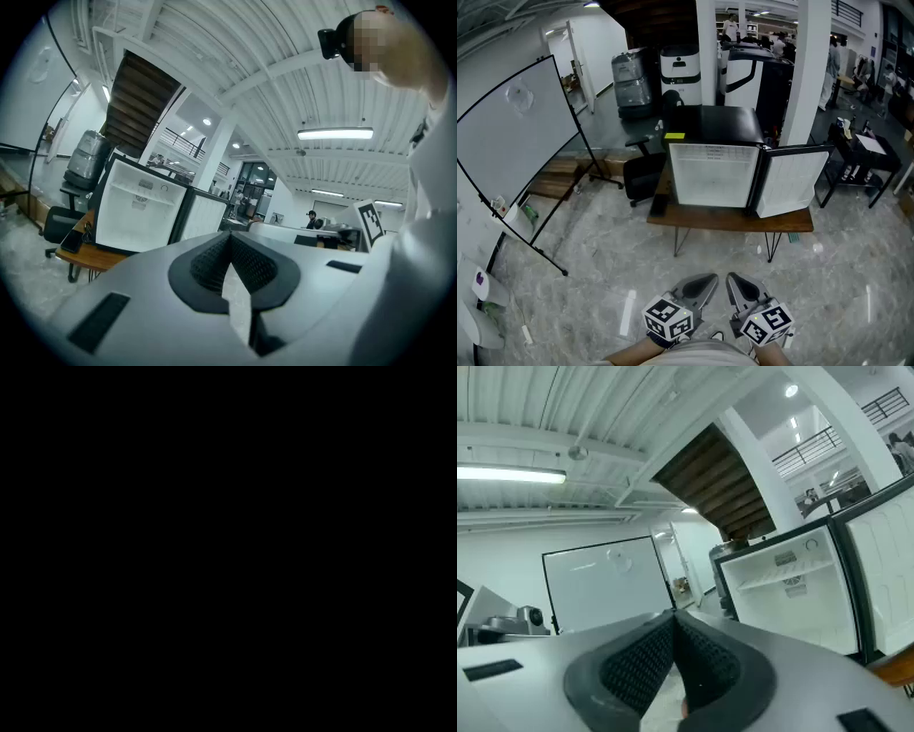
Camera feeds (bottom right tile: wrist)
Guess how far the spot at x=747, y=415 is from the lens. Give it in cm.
258.8 cm

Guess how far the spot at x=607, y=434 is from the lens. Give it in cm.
155.9 cm

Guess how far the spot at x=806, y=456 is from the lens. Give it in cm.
385.5 cm

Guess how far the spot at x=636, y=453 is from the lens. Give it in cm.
197.3 cm

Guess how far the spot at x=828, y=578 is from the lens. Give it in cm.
58.0 cm

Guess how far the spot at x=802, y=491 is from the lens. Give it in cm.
421.5 cm

